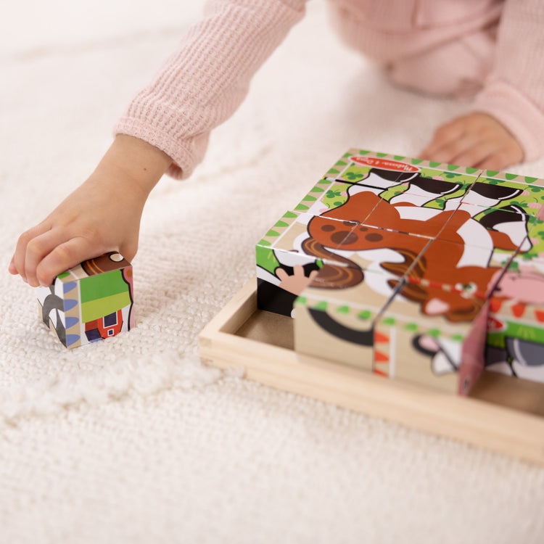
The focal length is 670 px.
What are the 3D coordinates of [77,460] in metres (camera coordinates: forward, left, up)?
(0.50, 0.14, -0.14)

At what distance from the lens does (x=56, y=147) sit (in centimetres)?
98

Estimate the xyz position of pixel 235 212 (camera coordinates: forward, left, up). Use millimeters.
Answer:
(825, 45, 73)

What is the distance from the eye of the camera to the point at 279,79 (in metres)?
1.19

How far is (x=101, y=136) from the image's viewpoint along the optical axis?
1013mm

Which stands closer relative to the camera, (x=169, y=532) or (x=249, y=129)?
(x=169, y=532)

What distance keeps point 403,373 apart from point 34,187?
23.6 inches

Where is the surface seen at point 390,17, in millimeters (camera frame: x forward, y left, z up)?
(1032, -183, 394)

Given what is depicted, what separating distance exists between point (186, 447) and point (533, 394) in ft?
0.87

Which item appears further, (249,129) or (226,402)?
(249,129)

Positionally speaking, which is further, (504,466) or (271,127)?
(271,127)

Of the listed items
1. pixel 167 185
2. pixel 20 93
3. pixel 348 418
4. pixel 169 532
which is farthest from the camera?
pixel 20 93

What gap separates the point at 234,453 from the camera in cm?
50

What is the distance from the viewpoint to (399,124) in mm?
1013

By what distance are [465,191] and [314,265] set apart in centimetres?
18

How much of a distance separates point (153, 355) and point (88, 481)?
0.13 m

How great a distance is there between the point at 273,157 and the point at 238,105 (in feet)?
0.55

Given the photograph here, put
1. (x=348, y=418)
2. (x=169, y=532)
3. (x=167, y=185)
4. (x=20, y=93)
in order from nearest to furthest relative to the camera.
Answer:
(x=169, y=532) < (x=348, y=418) < (x=167, y=185) < (x=20, y=93)

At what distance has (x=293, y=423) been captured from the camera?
1.69ft

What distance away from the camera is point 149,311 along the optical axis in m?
0.65

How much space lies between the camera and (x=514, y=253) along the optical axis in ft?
1.76

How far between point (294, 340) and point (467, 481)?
0.17m

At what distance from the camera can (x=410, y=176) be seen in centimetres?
66
